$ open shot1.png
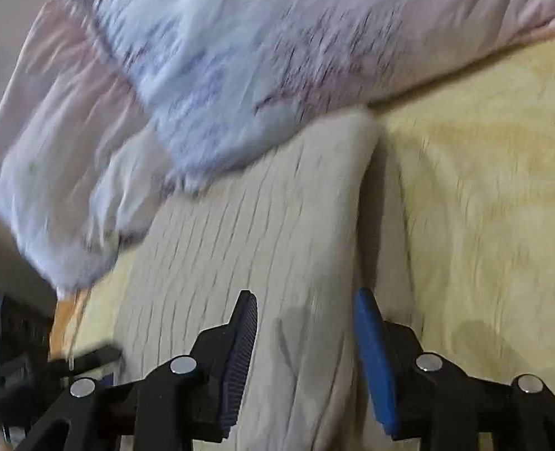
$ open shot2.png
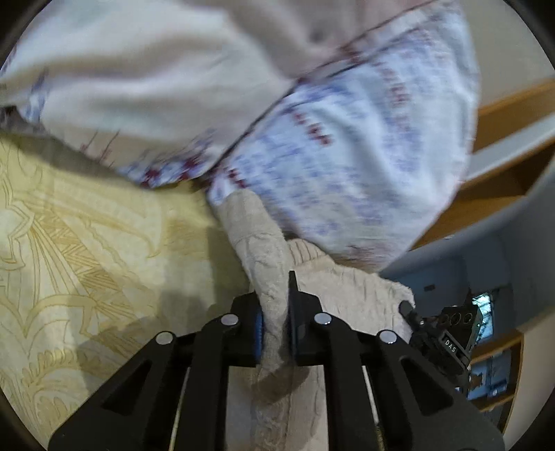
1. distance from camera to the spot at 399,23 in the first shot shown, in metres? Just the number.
0.193
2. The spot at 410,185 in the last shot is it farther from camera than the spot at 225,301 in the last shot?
Yes
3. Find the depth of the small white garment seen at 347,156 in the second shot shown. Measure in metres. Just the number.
0.153
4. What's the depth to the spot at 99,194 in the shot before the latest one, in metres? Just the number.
0.433
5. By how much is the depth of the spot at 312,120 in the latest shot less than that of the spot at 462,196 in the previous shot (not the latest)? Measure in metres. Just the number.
0.034
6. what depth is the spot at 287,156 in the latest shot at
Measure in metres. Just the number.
0.146
